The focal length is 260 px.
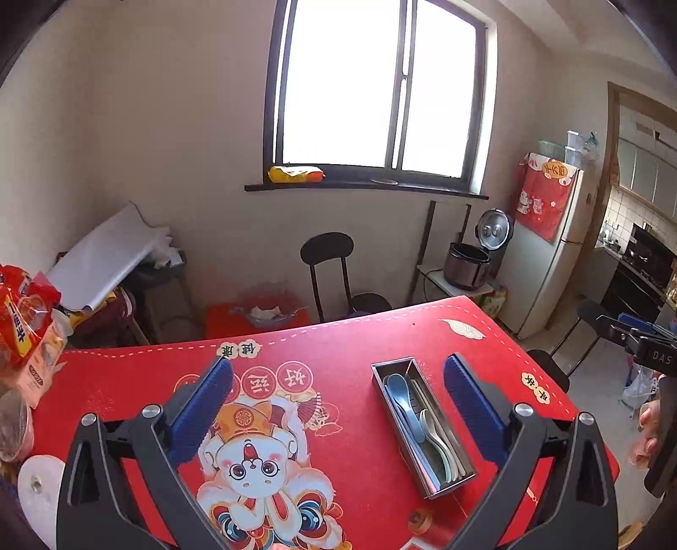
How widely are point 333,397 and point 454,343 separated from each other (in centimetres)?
34.5

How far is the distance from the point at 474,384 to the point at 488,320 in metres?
0.739

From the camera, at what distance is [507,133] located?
1347 millimetres

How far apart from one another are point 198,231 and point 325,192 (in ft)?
2.076

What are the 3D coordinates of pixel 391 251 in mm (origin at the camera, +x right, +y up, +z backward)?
(329, 183, -1529)

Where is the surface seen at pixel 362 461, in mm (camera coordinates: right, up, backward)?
(43, -296, -354)

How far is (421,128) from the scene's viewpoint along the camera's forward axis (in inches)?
52.34

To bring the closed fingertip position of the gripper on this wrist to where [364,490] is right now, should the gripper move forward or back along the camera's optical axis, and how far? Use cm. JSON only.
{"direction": "forward", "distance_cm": 17.8}

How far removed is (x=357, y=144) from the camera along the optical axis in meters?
1.268

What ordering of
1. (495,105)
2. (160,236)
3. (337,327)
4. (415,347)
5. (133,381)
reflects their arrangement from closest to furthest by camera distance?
(133,381) → (415,347) → (337,327) → (160,236) → (495,105)

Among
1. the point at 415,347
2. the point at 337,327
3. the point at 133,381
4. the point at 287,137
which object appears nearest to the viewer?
the point at 133,381

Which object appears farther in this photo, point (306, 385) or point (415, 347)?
point (415, 347)

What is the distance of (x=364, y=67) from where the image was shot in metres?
1.019

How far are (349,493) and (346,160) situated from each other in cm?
139.9

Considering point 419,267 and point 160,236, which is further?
point 419,267

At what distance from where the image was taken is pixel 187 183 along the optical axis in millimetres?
954

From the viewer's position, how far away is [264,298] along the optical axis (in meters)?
1.350

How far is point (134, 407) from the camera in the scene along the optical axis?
356 millimetres

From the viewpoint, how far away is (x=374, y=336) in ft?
2.036

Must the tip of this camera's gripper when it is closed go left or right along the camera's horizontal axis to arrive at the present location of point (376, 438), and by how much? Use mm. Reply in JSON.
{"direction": "right", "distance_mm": 70}

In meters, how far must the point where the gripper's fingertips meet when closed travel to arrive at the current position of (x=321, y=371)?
0.417

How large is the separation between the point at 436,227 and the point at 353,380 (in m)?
1.332

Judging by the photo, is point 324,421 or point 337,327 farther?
point 337,327

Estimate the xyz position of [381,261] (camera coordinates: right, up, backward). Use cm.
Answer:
(26.9, 12.3, -154.4)

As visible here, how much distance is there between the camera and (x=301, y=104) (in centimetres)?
104.9

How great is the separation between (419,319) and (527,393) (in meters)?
0.366

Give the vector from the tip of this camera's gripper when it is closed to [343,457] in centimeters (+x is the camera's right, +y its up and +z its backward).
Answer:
(1.2, -25.5, -23.0)
